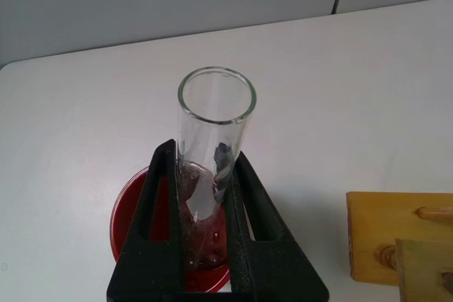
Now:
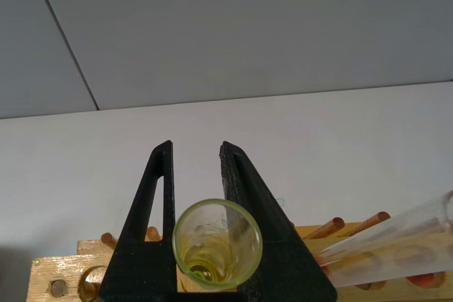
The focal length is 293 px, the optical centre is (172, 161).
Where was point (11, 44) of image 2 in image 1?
out of view
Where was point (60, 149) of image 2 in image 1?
[269, 71]
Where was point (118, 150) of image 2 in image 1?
[353, 70]
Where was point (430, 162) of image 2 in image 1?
out of view
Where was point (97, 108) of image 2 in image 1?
[316, 11]
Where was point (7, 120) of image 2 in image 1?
[190, 36]
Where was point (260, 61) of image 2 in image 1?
out of view
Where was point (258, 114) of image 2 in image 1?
out of view
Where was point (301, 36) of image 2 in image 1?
out of view
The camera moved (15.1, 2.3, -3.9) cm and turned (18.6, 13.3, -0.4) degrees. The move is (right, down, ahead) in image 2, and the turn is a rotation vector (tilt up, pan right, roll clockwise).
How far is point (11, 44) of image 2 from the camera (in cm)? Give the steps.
Same point in image 1: out of view, so can't triangulate
Estimated depth ≈ 26.4 cm
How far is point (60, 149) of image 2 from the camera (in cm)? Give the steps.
Same point in image 1: (269, 71)
Lens distortion: small
Corrected for the turn = (269, 71) rotated by (-18.6, -13.3, 0.4) degrees = (195, 171)
Parallax in x = 195 − 60 = 135 px
Pixels from centre = 195 − 172 = 23 px
Depth = (focal length × move right − pixels from centre × move ahead) ÷ parallax = (293 × 15.1 − 23 × (-3.9)) ÷ 135 = (4424.3 − (-89.7)) ÷ 135 = 4514 ÷ 135 = 33.4 cm
